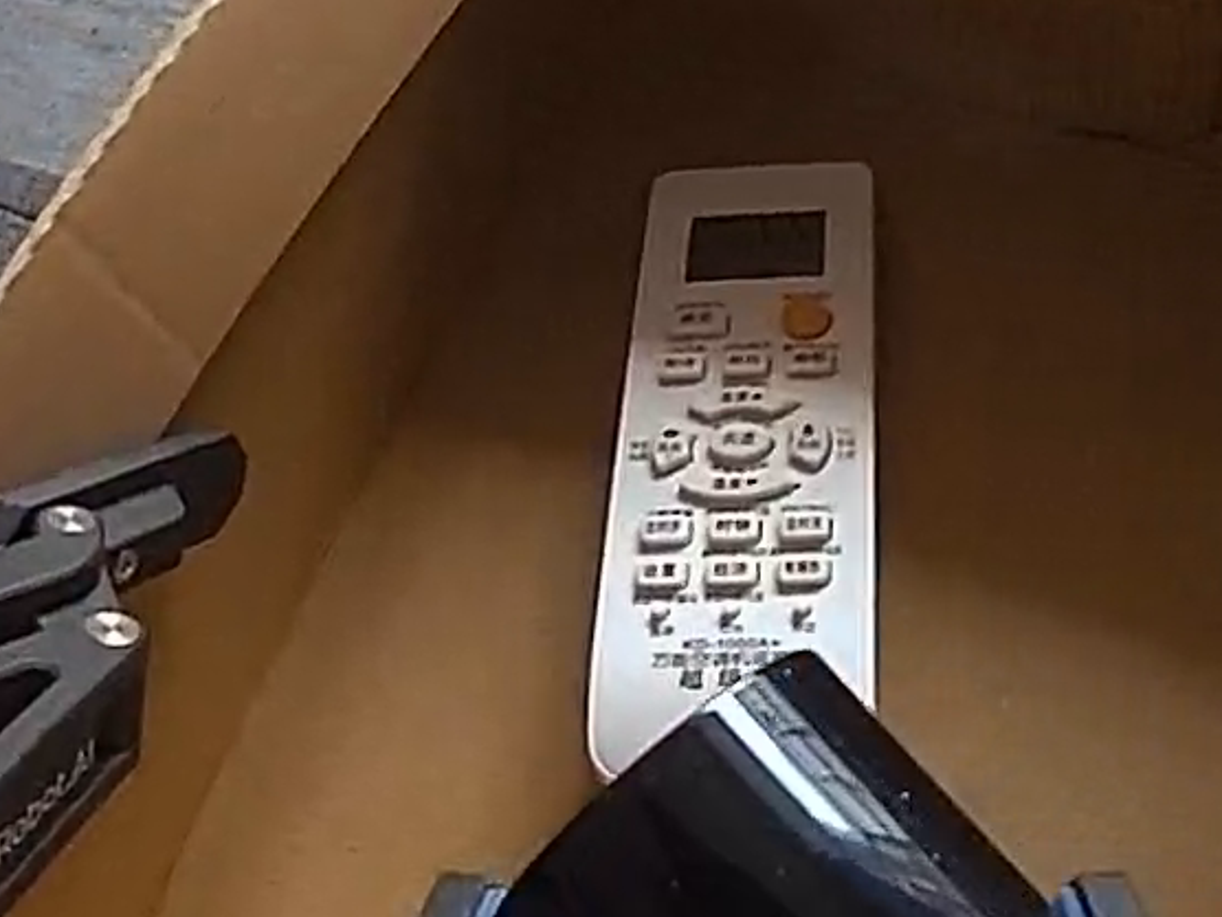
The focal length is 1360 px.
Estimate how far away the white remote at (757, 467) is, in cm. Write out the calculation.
Physical size: about 4.7 cm
Endpoints: (614, 467), (878, 467)
Size in the image = 878 - 614 = 264 px
Distance from the camera = focal length * physical size / size in the image = 1360 * 4.7 / 264 = 24.2 cm
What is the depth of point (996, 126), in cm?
29.1
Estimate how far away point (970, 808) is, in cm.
23.3
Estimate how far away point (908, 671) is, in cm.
24.3
